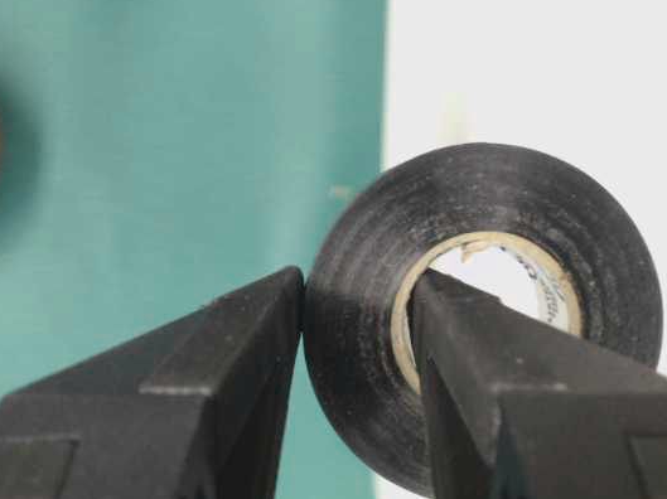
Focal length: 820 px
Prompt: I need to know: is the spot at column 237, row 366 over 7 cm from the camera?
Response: Yes.

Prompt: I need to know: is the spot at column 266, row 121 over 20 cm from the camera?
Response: Yes.

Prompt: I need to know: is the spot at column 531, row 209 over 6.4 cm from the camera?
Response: Yes.

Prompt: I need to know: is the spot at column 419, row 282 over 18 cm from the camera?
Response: No.

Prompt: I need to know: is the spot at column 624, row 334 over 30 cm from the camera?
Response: No.

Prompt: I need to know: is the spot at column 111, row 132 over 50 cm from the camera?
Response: No.

